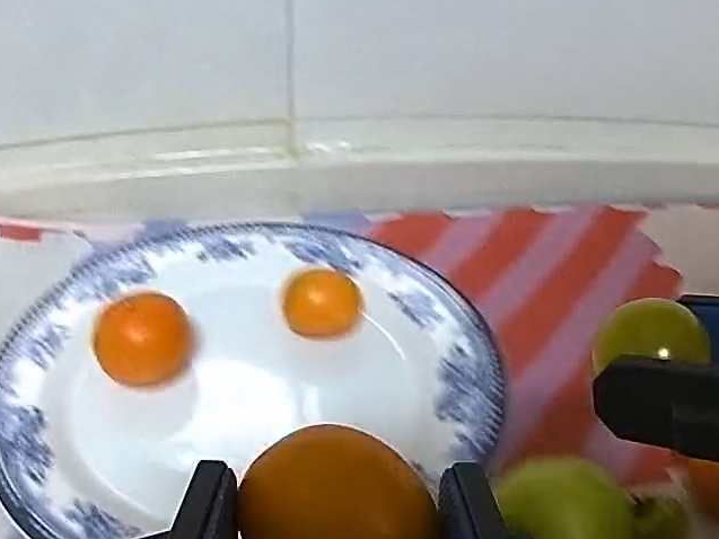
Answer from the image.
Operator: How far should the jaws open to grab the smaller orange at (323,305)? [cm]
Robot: About 3.5cm, judging by the image.
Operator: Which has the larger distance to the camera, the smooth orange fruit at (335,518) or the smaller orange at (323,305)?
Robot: I think the smaller orange.
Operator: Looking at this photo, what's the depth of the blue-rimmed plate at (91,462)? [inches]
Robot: Roughly 9.9in from the viewpoint.
